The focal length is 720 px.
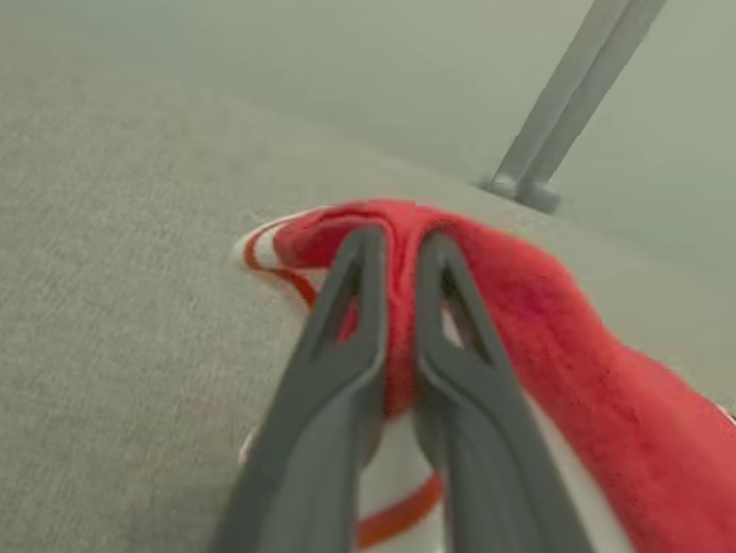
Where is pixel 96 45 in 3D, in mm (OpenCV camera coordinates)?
(-146, -125, 376)

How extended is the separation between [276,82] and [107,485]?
542mm

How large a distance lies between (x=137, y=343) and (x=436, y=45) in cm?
50.7

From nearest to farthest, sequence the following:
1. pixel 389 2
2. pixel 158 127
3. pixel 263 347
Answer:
1. pixel 263 347
2. pixel 158 127
3. pixel 389 2

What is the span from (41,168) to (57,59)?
100 mm

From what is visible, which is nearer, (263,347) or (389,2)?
(263,347)

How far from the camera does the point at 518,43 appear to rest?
654mm

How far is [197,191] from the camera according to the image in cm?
30.2

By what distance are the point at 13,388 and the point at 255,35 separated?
1.691 feet

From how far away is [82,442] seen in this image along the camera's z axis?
20.1cm

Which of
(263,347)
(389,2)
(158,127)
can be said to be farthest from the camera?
(389,2)

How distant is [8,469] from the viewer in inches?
7.40

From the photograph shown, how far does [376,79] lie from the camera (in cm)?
67.7

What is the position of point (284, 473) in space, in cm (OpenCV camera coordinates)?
(-0.8, 1.8, 6.9)

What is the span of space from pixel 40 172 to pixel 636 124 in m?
0.608

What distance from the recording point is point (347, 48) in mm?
659

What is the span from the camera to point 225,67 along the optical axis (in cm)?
66.9

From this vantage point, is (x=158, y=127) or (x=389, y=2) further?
(x=389, y=2)

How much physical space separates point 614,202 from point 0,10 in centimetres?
62.4

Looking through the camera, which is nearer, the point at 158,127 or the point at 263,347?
the point at 263,347

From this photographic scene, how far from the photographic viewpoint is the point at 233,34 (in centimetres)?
65.1

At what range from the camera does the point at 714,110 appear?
2.313 ft

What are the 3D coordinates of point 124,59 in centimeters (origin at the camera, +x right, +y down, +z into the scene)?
(-13.1, -11.7, 37.5)
